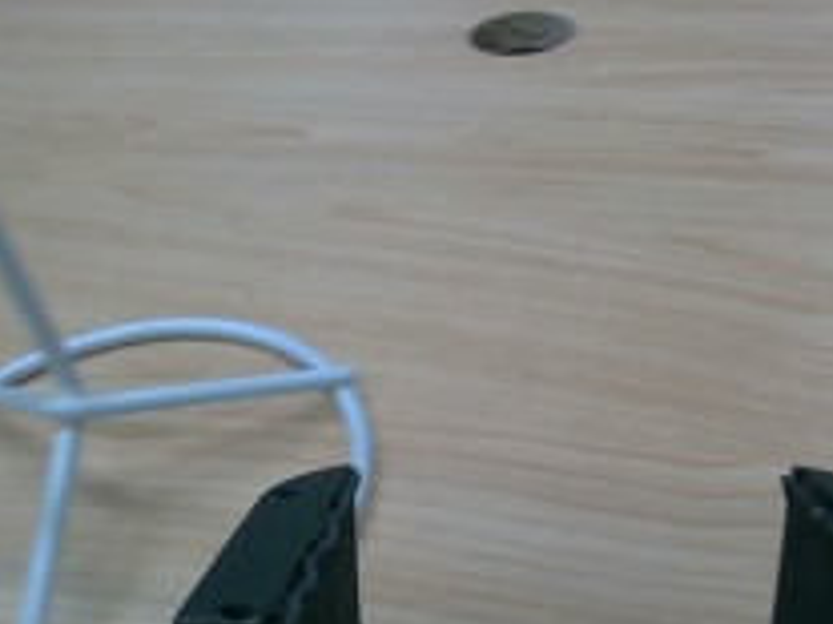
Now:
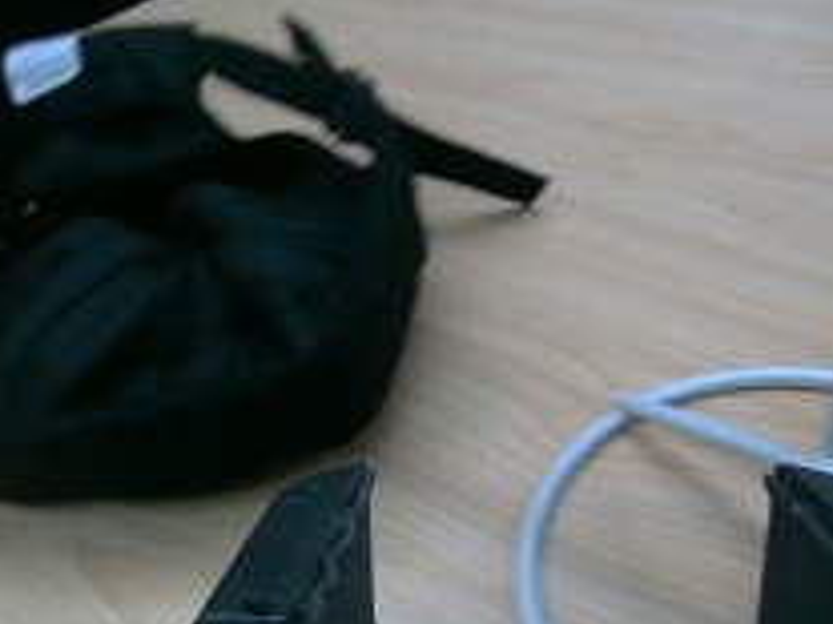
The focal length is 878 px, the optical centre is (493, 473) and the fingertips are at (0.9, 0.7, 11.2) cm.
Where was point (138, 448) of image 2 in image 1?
out of view
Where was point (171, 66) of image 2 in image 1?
out of view
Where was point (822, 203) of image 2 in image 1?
[208, 173]
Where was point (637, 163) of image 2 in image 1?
[48, 163]
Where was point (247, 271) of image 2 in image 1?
out of view
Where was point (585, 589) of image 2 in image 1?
out of view
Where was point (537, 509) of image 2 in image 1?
out of view
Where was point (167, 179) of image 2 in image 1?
out of view
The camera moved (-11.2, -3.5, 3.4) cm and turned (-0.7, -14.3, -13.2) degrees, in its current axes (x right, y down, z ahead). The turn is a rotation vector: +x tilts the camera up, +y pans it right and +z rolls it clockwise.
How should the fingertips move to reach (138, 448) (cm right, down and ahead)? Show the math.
Same point in image 1: out of view, so can't triangulate
Depth by eye ≈ 21.5 cm
Right of the camera = (x − centre x) × depth ÷ focal length = (138 − 493) × 21.5 ÷ 878 = -8.7 cm
Down from the camera = (y − centre y) × depth ÷ focal length = (448 − 473) × 21.5 ÷ 878 = -0.6 cm
From the fingertips = (right, down, depth) − fingertips = (-8.7, -0.6, 21.5) − (0.9, 0.7, 11.2) = (-9.6, -1.3, 10.3) cm
If I closed now, would that point be between the fingertips? no
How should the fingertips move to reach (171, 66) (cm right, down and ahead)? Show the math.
Same point in image 1: out of view, so can't triangulate
Depth by eye ≈ 30.0 cm
Right of the camera ≈ -11.1 cm
Down from the camera ≈ -14.1 cm
From the fingertips = (right, down, depth) − fingertips = (-11.1, -14.1, 30.0) − (0.9, 0.7, 11.2) = (-12.0, -14.8, 18.8) cm
If I closed now, would that point be between the fingertips? no
